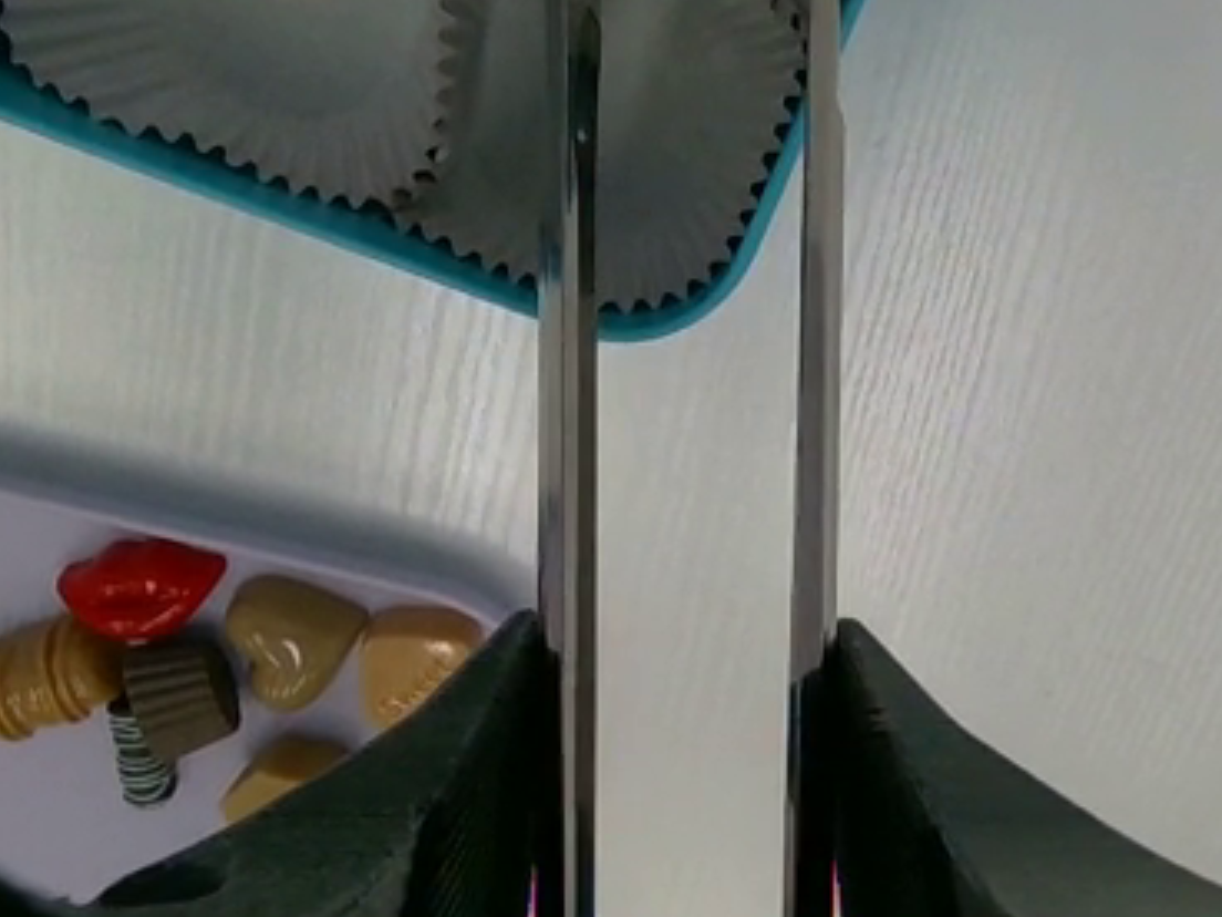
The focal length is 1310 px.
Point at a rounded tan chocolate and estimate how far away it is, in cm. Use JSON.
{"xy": [420, 646], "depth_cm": 27.0}
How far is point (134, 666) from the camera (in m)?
0.267
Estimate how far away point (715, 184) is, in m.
0.224
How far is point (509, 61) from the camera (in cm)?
21.8
